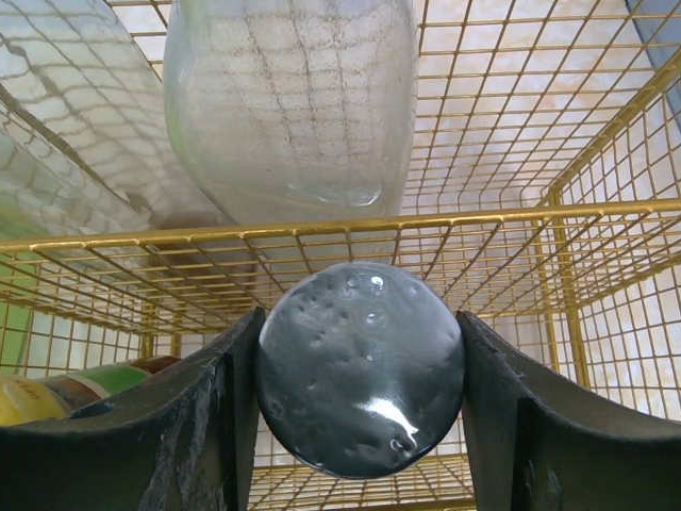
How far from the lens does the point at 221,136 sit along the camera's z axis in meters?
0.102

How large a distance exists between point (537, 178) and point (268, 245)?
0.257m

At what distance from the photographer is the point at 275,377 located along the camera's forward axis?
113 mm

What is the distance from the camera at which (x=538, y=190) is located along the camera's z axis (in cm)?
32.3

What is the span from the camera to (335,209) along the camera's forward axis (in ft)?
0.392

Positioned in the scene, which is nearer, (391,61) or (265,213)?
(391,61)

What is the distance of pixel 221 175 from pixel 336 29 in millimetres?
45

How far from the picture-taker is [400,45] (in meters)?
0.095

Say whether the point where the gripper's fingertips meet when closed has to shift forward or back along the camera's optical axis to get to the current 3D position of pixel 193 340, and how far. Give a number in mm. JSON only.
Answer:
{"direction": "forward", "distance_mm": 161}

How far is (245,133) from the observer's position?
0.100 m

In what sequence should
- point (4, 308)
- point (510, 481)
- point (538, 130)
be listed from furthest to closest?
point (538, 130) > point (4, 308) > point (510, 481)

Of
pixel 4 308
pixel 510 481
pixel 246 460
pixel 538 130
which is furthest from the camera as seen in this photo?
pixel 538 130

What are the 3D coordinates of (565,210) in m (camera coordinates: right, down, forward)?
(0.058, -0.012, 0.113)

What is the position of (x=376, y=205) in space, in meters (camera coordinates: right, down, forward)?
(0.010, -0.013, 0.122)

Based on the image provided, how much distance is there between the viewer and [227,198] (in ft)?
0.391

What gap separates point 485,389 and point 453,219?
4.2cm

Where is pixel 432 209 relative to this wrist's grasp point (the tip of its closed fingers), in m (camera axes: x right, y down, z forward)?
(0.058, -0.054, 0.175)

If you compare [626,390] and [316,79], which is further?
[626,390]

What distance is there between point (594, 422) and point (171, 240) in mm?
98

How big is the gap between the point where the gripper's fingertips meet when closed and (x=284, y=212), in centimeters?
4.8

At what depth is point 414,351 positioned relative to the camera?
11.0 cm

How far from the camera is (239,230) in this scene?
116 millimetres

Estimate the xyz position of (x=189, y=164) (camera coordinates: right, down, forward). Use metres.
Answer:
(-0.036, -0.022, 0.112)

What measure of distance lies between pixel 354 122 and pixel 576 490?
0.253ft

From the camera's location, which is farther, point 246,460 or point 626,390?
point 626,390

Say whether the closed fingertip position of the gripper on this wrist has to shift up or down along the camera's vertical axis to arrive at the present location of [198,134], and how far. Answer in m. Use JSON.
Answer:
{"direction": "up", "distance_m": 0.048}

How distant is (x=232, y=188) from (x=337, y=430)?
0.207 ft
